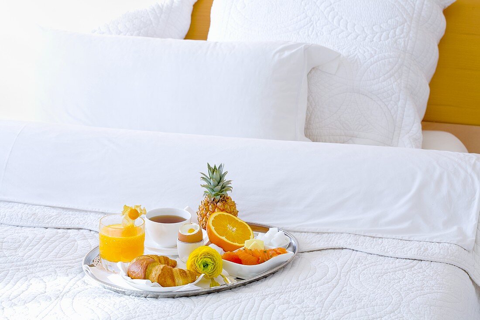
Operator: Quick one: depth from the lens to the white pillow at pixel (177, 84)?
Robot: 2.06 m
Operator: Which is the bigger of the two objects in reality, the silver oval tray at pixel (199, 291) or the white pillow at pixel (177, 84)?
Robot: The white pillow
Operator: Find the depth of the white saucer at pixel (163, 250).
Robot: 1.50 m
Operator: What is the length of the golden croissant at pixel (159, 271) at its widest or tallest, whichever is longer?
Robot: 0.12 m
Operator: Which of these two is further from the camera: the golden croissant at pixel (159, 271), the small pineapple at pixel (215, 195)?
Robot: The small pineapple
